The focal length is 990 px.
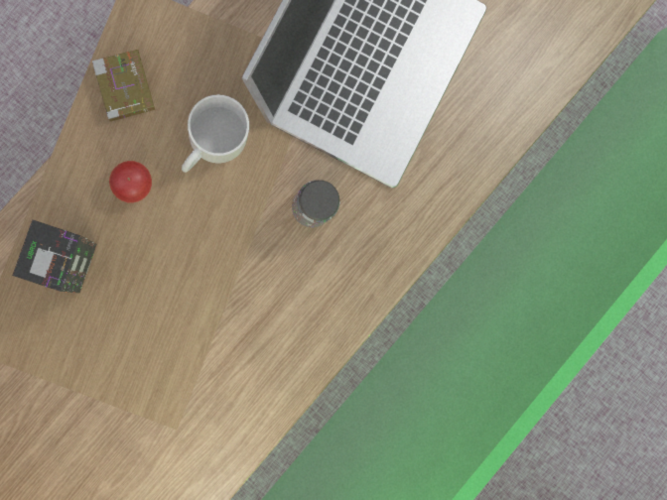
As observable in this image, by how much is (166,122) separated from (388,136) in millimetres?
334

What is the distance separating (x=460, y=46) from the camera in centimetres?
151.7

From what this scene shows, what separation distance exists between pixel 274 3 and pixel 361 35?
0.463ft

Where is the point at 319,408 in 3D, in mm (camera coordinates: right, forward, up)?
(-32, 2181, -349)

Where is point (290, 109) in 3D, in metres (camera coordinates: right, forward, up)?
(-0.065, 1.479, 0.210)

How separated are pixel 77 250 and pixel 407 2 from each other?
628 millimetres

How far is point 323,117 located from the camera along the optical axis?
148.5 centimetres

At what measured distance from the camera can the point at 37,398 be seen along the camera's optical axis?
56.05 inches

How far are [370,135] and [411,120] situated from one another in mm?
67

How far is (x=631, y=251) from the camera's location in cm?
129.8

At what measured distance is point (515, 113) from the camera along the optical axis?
1.536 metres

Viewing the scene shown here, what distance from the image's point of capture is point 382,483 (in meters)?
1.463

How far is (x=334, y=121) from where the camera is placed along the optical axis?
1.486m

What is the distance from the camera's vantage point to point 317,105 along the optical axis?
4.873ft

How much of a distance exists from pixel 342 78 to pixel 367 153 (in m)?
0.118

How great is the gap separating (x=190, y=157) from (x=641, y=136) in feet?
2.620

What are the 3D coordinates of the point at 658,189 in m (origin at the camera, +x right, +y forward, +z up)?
(0.455, 1.400, 0.084)

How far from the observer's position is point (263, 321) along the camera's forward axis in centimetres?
147.0
